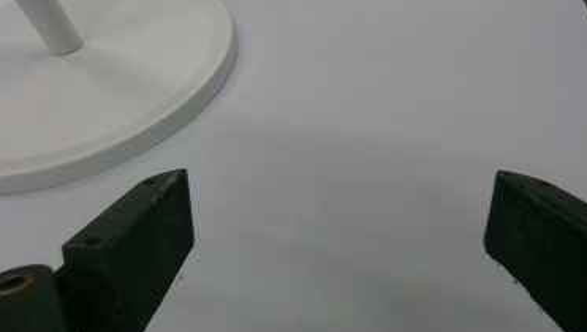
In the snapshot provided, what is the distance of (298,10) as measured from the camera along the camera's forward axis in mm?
250

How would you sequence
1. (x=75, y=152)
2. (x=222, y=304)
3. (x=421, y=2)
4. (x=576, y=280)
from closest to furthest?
(x=576, y=280) < (x=222, y=304) < (x=75, y=152) < (x=421, y=2)

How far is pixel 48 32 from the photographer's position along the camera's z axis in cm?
20.2

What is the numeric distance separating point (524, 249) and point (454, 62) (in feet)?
0.516

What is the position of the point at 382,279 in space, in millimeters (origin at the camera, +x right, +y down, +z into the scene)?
(33, 41, 125)

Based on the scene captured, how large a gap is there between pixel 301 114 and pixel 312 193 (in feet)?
0.165

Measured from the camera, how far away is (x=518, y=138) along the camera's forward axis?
164 mm

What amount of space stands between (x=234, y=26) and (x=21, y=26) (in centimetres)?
14.1

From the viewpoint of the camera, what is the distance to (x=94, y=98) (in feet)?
0.602

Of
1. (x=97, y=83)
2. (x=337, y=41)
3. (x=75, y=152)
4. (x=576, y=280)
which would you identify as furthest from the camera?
(x=337, y=41)

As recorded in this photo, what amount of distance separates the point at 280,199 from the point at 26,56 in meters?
0.187

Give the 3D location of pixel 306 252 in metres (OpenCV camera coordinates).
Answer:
(0.005, 0.033, 0.133)

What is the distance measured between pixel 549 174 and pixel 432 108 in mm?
62

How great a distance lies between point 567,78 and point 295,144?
16.5 centimetres

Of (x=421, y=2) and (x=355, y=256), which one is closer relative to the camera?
(x=355, y=256)

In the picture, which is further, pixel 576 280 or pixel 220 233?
pixel 220 233

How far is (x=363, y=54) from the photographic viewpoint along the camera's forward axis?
213 mm

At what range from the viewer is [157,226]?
0.251 feet

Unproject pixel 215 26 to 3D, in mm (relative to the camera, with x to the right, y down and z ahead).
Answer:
(-49, -90, 221)

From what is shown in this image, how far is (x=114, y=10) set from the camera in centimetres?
24.2

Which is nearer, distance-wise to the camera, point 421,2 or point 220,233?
point 220,233

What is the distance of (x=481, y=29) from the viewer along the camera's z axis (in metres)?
0.227

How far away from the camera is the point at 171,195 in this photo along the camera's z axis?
0.083m
